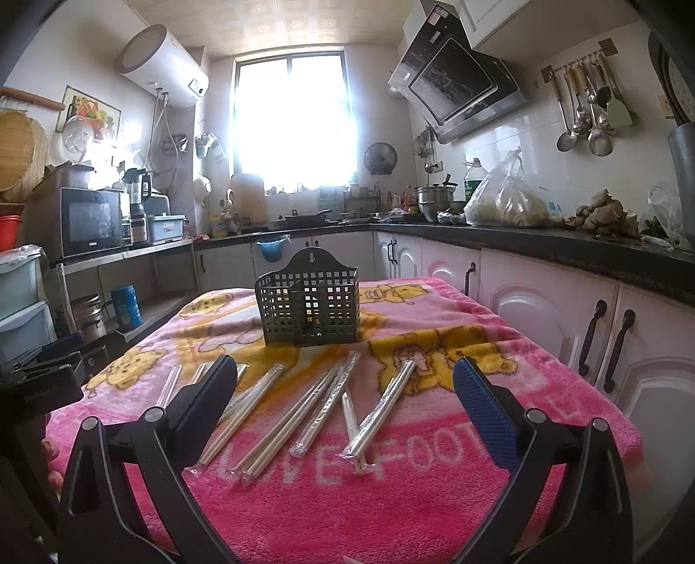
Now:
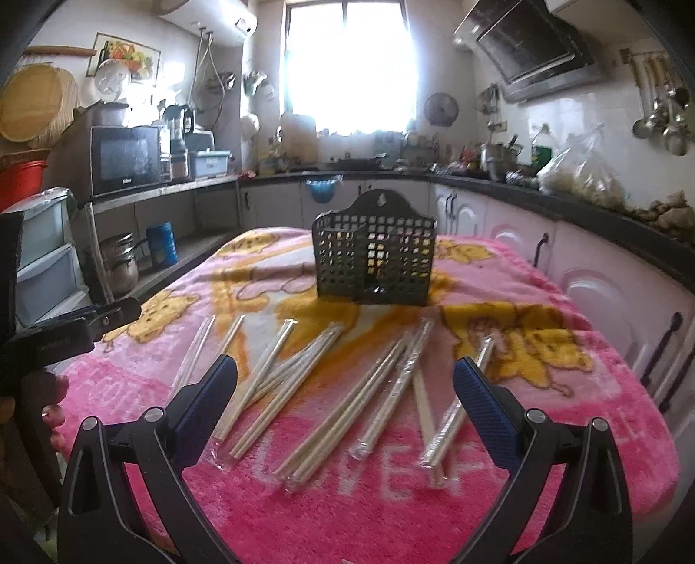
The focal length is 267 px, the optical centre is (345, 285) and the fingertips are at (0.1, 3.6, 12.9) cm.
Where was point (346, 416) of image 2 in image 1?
[287, 427]
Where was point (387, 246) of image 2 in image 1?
[318, 296]
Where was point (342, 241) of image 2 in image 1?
[281, 296]
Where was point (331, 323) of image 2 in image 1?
[276, 363]
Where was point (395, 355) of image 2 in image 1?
[326, 382]
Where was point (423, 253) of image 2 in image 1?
[347, 299]
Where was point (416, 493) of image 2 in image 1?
[344, 478]
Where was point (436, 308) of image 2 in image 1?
[364, 343]
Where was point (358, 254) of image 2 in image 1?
[294, 306]
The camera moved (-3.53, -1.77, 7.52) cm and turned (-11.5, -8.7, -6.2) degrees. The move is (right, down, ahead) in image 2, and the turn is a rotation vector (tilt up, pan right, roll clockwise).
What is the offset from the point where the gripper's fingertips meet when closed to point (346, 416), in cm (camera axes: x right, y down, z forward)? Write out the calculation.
Same point in image 1: (287, 427)
Lens distortion: too large to triangulate
Depth: about 20.5 cm
Right of the camera: about 0.1 cm
Down from the camera: about 11.1 cm
From the fingertips = (right, down, depth) - fingertips = (0.1, 11.1, 20.5) - (0.1, 3.6, 12.9) = (0.0, 7.5, 7.6) cm
Between the fingers? no
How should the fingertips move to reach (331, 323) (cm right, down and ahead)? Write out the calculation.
Same point in image 1: (276, 363)
Lens distortion: too large to triangulate
Depth: about 33.8 cm
Right of the camera = (x - centre x) * depth / focal length = (331 - 345) * 33.8 / 267 = -1.8 cm
Down from the camera = (y - centre y) * depth / focal length = (323 - 285) * 33.8 / 267 = 4.8 cm
From the fingertips = (right, down, depth) - fingertips = (-1.8, 4.8, 33.8) - (0.1, 3.6, 12.9) = (-1.9, 1.2, 20.9) cm
Between the fingers? no
